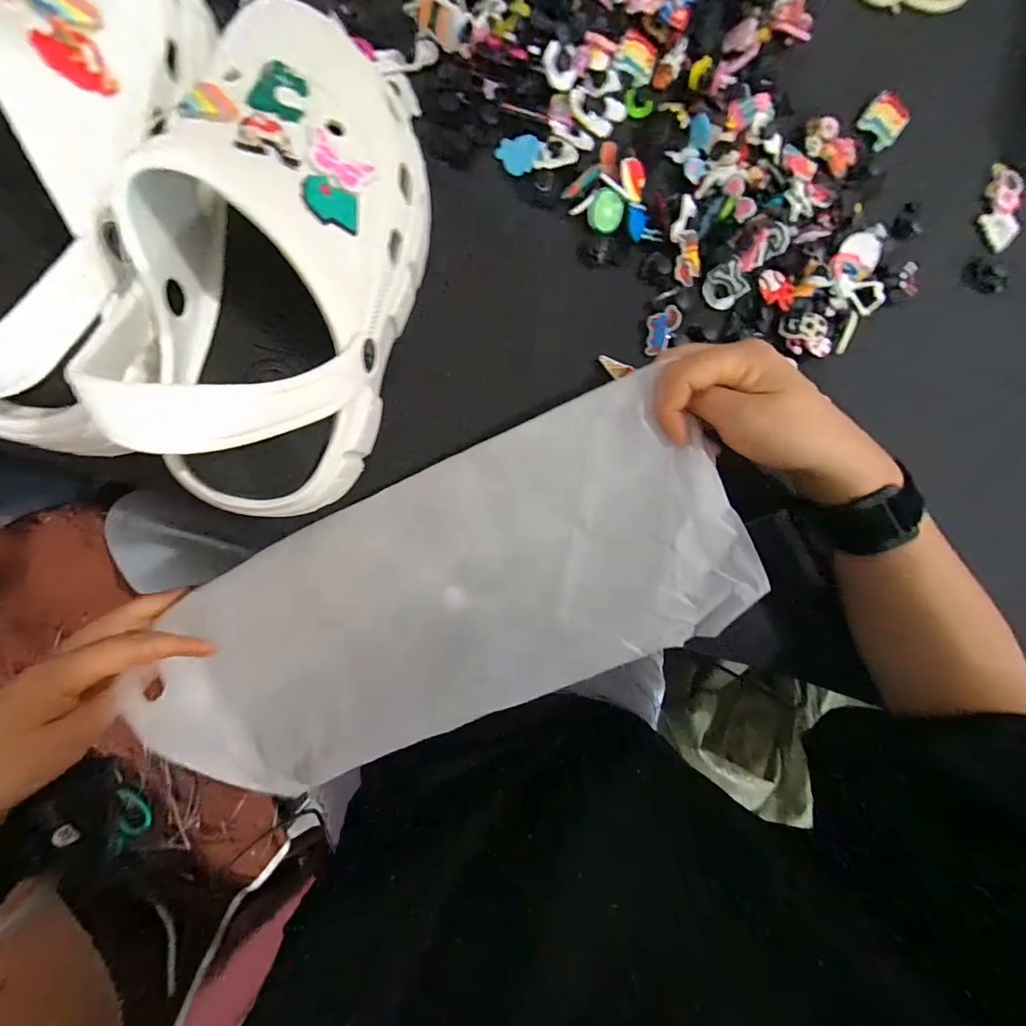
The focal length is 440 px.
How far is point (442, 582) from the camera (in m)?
0.26
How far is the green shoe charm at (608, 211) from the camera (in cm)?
29.3
